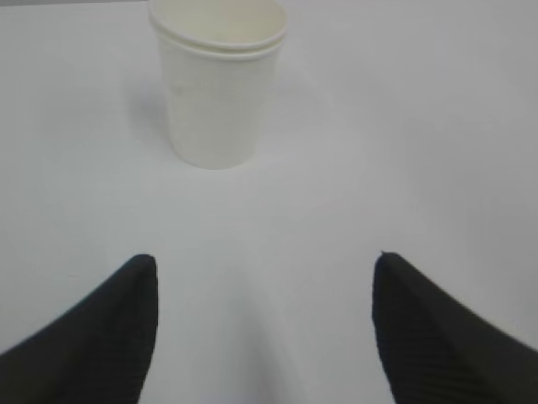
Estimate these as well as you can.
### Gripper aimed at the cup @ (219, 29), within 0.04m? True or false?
false

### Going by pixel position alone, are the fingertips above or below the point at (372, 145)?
below

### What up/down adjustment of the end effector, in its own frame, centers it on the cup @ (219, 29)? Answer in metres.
0.054m up

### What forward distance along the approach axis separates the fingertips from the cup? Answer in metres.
0.173m

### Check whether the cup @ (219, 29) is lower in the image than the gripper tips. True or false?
false

